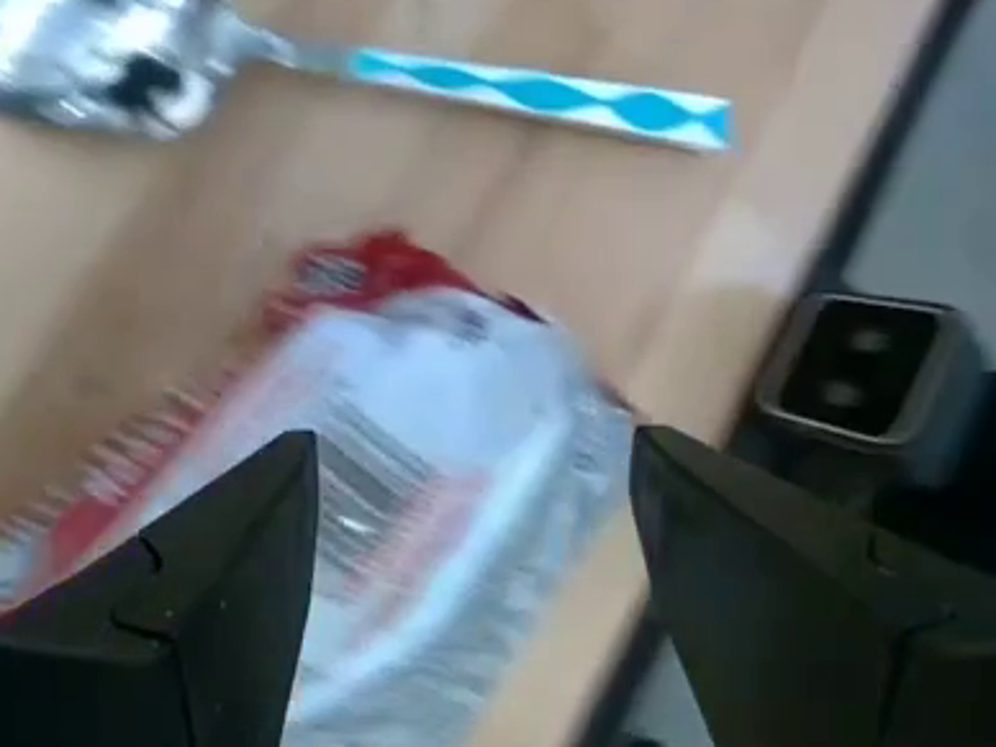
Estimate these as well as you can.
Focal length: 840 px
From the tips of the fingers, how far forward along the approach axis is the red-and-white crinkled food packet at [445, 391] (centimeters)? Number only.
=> 4.7
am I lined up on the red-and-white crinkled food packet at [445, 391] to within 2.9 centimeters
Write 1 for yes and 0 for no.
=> 1
